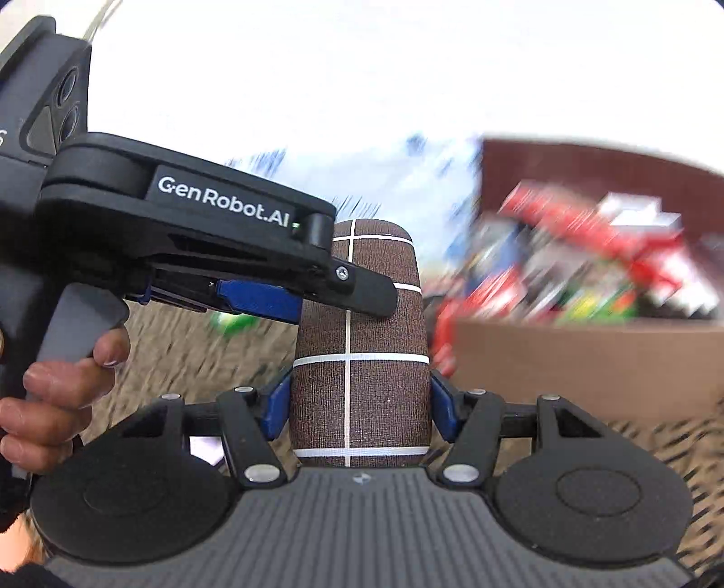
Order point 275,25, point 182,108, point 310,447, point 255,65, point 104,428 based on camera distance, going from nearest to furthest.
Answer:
point 310,447
point 104,428
point 275,25
point 255,65
point 182,108

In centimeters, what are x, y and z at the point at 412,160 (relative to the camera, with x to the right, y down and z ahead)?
(7.0, -20.3, 46.8)

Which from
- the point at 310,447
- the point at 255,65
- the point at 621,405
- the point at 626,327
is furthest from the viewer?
the point at 255,65

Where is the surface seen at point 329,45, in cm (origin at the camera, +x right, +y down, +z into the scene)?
(-5.9, -42.1, 44.8)

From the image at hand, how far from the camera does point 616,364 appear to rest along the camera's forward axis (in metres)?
0.211

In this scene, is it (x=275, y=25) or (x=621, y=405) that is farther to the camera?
(x=275, y=25)

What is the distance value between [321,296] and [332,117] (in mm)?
506

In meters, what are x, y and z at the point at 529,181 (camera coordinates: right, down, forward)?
(0.231, -0.163, 0.414)

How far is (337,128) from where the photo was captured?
1.685ft

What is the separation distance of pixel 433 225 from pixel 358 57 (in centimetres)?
30.4

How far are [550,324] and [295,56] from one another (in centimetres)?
57.1

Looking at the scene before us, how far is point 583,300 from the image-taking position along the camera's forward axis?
0.744 ft

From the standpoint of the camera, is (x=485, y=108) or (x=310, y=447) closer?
(x=310, y=447)

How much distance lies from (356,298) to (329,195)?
0.471 meters

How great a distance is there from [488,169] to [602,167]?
172mm

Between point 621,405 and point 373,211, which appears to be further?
point 373,211

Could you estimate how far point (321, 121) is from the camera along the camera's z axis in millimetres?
517

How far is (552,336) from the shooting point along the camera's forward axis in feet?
0.735

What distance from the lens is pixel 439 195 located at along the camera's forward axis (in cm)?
47.5

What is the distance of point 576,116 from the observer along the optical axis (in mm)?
370

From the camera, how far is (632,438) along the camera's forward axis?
0.216m

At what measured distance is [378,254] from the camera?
13.9cm

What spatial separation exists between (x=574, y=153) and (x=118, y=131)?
3.585 feet
